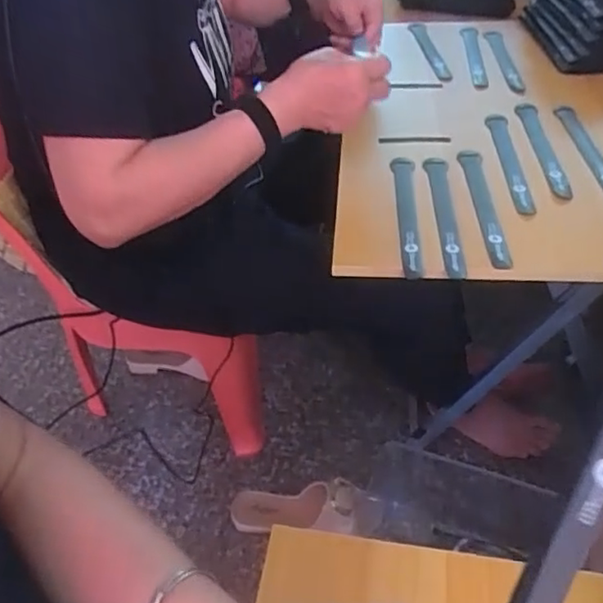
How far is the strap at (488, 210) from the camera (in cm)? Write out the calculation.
Opposite edges: (467, 151), (504, 269)
Real span ≈ 12.7 cm
Span in the image = √((504 − 467)² + (269 − 151)²) = 124 px
Focal length ≈ 610 px
Depth = focal length × real span ÷ span in the image = 610 × 12.7 ÷ 124 = 62.5 cm
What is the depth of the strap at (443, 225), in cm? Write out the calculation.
Opposite edges: (433, 159), (458, 278)
Real span ≈ 12.5 cm
Span in the image = √((458 − 433)² + (278 − 159)²) = 122 px
Depth = focal length × real span ÷ span in the image = 610 × 12.5 ÷ 122 = 62.5 cm
